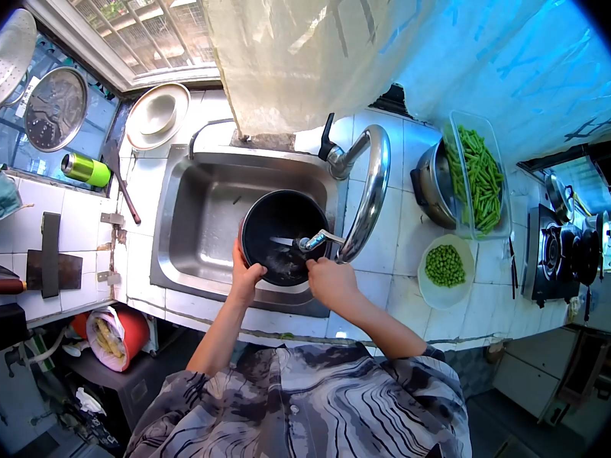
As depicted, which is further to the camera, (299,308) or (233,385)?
(299,308)

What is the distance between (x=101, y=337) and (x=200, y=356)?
620 millimetres

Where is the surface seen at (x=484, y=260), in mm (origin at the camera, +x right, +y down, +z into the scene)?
(593, 98, 609)

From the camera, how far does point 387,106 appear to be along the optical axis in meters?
0.590

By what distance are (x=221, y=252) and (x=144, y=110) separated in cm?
54.1

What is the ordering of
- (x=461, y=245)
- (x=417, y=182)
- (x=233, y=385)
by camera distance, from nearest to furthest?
(x=233, y=385) → (x=417, y=182) → (x=461, y=245)

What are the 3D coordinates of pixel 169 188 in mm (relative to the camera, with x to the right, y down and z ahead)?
(-372, -115, 564)

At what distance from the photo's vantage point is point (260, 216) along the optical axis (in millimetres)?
574

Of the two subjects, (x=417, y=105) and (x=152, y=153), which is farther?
(x=152, y=153)

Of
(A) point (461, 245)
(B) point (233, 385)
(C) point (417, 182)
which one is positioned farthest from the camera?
(A) point (461, 245)

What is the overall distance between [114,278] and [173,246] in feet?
0.808

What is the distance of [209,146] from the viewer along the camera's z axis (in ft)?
1.876

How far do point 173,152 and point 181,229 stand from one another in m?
0.229

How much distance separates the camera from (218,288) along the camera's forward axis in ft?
1.925

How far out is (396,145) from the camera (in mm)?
608

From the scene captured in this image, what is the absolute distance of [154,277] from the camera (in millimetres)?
553

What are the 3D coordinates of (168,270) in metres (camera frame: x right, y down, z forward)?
(-0.369, 0.109, 0.552)

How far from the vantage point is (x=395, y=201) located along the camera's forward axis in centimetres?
59.3

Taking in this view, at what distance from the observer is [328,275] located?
0.392 metres

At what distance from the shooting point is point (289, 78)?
12.78 inches

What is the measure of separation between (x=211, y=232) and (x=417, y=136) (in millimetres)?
749

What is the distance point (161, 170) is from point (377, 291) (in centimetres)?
68.8

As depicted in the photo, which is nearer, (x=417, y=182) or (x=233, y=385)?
(x=233, y=385)
